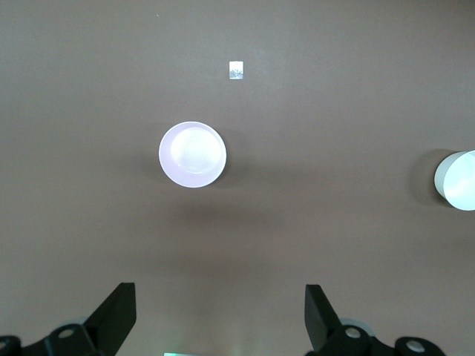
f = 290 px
### Am I to the right of the white bowl near x=191, y=150, meaning I should slide left?
yes

### In the gripper frame, how far must I translate up or down so I'm aligned with the white bowl near x=191, y=150, in centimetres? Write numbers in words.
up: nine centimetres

### how far forward must the claw go to be level with the white bowl near x=191, y=150
I need it in centimetres. Write numbers in words.
forty centimetres

